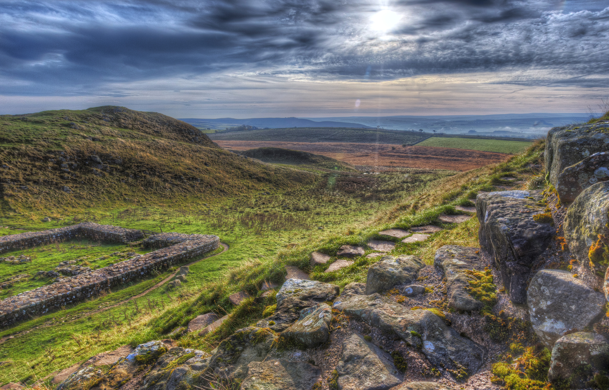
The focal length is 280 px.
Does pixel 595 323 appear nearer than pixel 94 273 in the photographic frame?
Yes

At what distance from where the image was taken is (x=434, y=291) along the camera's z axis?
15.0 feet

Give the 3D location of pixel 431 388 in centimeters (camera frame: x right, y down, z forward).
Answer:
(136, 207, 284)

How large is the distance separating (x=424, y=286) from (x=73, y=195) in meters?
36.8

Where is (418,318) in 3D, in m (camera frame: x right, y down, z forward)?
(1.64, 1.78, 3.85)

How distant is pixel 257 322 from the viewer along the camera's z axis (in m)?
5.09

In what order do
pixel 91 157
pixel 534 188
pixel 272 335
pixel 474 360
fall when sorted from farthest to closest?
pixel 91 157 > pixel 534 188 > pixel 272 335 > pixel 474 360

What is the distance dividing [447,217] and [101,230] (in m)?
22.8

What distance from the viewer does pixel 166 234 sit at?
67.2ft

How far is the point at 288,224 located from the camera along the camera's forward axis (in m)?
25.3

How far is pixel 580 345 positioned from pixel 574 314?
1.37ft

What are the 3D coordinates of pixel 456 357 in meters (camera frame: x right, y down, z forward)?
(1.88, 2.01, 3.27)

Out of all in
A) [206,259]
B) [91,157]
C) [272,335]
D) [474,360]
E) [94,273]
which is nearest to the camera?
[474,360]

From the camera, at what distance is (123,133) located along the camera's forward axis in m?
46.5

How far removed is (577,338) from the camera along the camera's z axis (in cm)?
228

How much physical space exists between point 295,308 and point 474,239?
14.1 feet

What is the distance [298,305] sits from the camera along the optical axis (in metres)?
5.42

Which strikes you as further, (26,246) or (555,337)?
(26,246)

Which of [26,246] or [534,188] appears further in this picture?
[26,246]

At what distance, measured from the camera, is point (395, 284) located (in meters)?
5.03

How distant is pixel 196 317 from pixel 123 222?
21.5 meters

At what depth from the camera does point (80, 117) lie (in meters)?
47.5

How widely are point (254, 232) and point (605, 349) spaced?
22032 millimetres
